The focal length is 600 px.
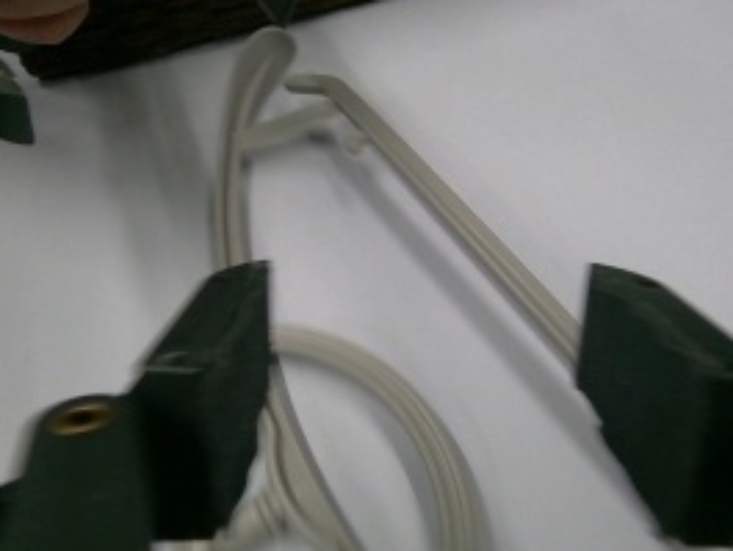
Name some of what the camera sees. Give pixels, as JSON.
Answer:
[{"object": "hanger", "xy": [230, 178]}]

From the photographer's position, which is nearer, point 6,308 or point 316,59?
point 6,308

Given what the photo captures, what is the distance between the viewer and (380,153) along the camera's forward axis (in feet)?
0.913

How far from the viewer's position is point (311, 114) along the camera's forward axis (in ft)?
0.965

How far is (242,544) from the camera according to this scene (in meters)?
0.175

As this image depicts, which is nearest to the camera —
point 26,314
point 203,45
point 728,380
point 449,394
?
point 728,380

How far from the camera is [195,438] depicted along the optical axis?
7.0cm

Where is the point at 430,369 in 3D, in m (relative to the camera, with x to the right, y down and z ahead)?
(0.022, 0.032, 0.209)

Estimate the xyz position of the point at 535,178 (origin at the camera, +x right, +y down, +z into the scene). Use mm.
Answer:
(74, -43, 263)

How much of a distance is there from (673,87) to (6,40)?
31.6 cm

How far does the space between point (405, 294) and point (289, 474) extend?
7.8cm

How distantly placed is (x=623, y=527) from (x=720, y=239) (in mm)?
126

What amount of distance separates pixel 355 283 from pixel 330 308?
15 mm

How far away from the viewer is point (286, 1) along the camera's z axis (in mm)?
202

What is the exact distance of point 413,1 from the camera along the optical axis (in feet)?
1.181

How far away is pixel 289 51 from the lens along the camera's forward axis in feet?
1.080

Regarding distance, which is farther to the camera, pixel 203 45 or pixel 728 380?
pixel 203 45

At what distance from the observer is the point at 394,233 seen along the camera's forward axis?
0.247 metres
